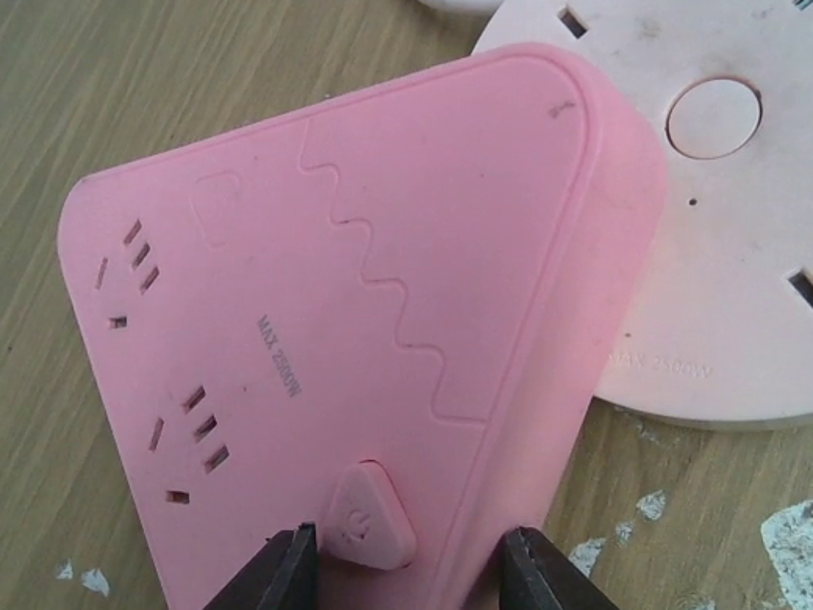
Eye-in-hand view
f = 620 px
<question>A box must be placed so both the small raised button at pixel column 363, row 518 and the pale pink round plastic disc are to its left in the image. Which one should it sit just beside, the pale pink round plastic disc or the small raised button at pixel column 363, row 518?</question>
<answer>The pale pink round plastic disc</answer>
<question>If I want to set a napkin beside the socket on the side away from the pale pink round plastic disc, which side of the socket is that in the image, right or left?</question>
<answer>Left</answer>
